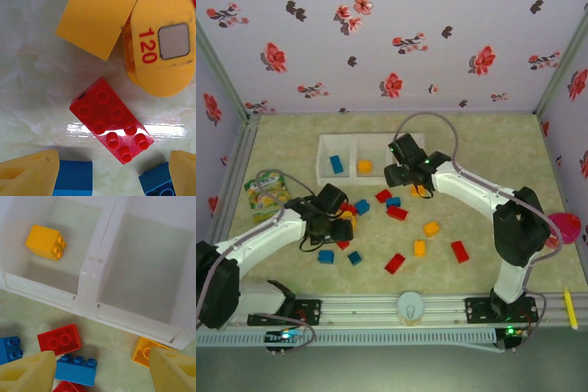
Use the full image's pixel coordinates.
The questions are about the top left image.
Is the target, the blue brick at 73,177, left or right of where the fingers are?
That's left.
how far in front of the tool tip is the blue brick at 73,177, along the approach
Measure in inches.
Roughly 0.4 in.
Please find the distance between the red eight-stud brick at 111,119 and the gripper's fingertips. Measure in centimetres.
About 2.5 cm from the red eight-stud brick at 111,119.
